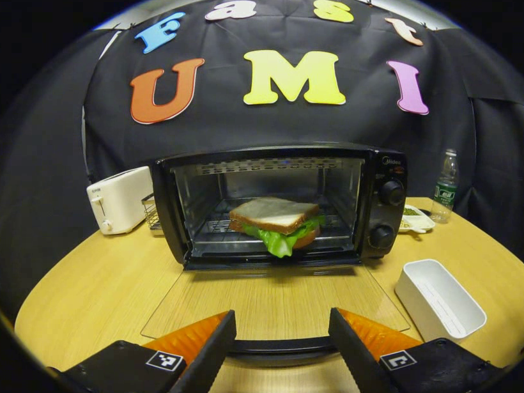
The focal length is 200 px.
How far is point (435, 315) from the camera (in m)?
0.143
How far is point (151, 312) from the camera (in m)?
0.212
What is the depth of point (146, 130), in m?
0.503
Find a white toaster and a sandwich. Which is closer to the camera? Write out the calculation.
White toaster: pixel (118, 193), depth: about 35.4 cm
Sandwich: pixel (280, 220), depth: about 25.3 cm
Depths: 25.3 < 35.4
Answer: sandwich
